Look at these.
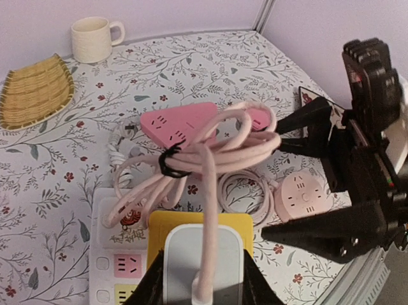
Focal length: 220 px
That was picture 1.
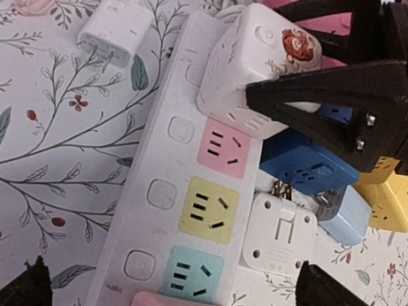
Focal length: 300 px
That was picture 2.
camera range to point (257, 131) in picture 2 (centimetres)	19.3
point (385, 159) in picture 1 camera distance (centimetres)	12.1
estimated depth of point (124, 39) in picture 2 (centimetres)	18.6
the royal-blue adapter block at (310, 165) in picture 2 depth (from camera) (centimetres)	20.1
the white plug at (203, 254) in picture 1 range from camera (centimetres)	6.8
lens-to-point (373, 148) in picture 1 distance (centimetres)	12.9
